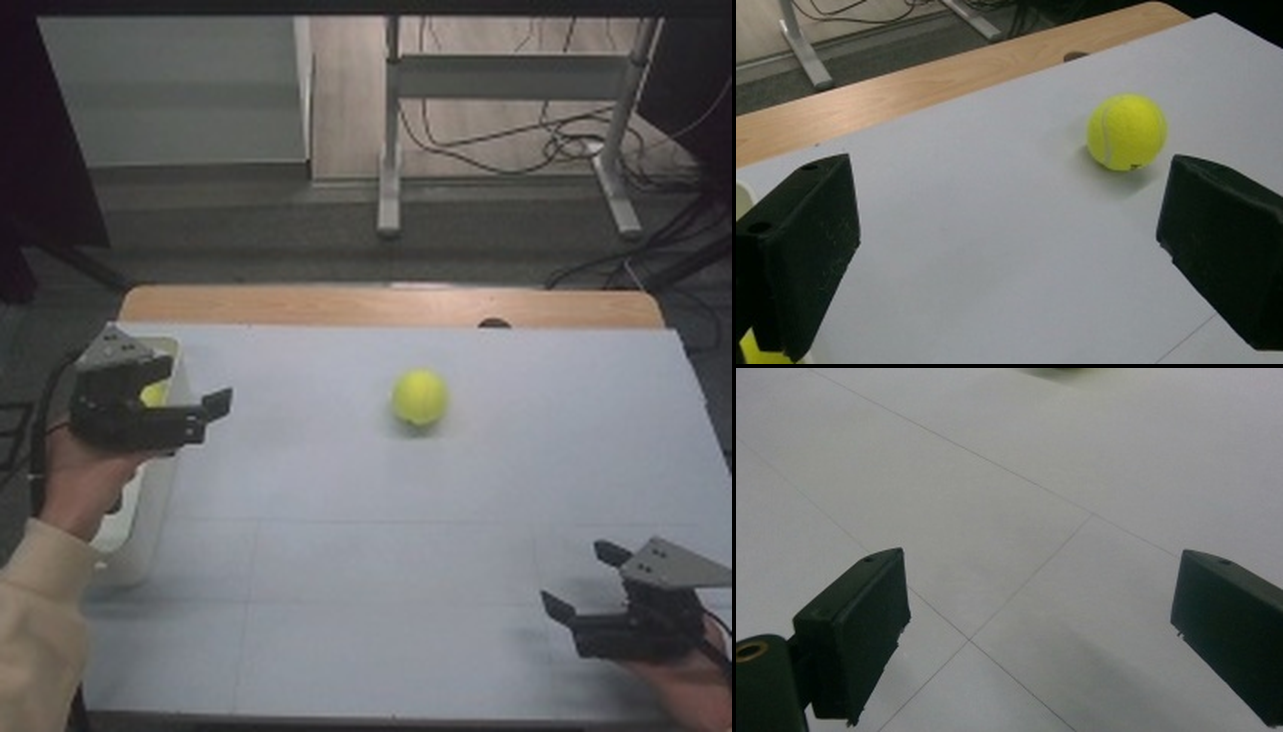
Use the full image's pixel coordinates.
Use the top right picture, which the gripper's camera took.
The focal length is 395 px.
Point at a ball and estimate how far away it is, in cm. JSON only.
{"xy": [1128, 131], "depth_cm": 31.7}
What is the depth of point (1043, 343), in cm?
25.7
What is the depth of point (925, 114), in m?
0.39
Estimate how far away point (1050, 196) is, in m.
0.34
